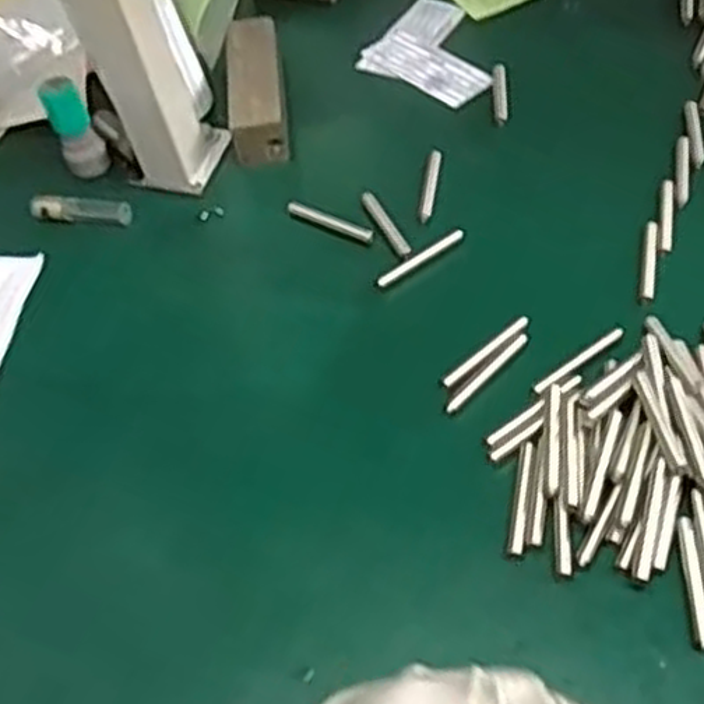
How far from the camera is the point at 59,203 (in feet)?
2.040

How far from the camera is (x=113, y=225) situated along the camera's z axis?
2.021ft

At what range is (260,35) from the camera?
2.220ft

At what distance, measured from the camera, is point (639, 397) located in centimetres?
44.6

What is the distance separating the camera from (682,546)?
39.9 centimetres

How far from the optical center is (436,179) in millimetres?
590

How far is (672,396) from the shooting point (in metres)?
0.438

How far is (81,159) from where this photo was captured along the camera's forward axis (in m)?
0.644

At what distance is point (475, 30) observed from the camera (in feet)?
2.315
